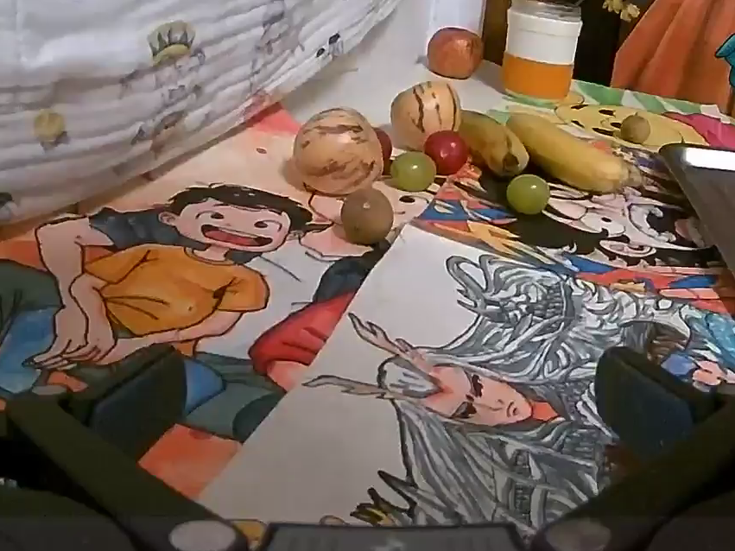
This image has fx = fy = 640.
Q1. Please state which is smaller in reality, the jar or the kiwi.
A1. the kiwi

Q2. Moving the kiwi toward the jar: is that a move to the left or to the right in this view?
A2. right

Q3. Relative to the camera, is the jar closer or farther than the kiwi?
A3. farther

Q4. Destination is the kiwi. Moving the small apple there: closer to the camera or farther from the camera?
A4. closer

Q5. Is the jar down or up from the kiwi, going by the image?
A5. up

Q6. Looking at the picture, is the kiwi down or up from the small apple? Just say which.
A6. down

